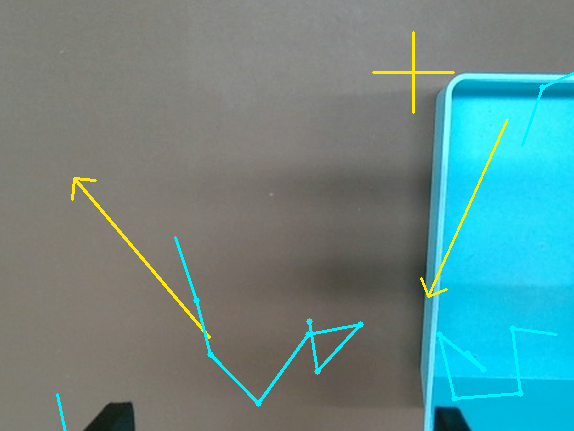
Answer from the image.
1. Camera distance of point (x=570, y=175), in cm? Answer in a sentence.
Point (x=570, y=175) lies at roughly 46.2 centimeters from the camera.
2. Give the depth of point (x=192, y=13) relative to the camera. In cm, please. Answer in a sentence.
Judging by eye, point (x=192, y=13) is 47.5 centimeters from the camera.
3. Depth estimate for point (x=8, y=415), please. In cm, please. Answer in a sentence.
Point (x=8, y=415) has a depth from the camera of 61.3 centimeters.
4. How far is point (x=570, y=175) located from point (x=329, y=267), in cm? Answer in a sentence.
The vector from point (x=570, y=175) to point (x=329, y=267) has a length of 24.8 centimeters.
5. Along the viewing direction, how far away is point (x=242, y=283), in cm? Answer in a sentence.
The depth of point (x=242, y=283) is 53.3 centimeters.
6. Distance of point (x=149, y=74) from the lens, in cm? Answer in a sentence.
Point (x=149, y=74) has a depth from the camera of 49.4 centimeters.
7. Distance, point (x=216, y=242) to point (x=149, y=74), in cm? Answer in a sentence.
A string stretched from point (x=216, y=242) to point (x=149, y=74) would measure 17.4 centimeters.
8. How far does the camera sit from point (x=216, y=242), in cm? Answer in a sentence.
The depth at point (x=216, y=242) is 52.6 centimeters.
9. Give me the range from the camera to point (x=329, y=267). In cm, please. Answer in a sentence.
Along the camera's viewing axis, point (x=329, y=267) is 51.7 centimeters out.
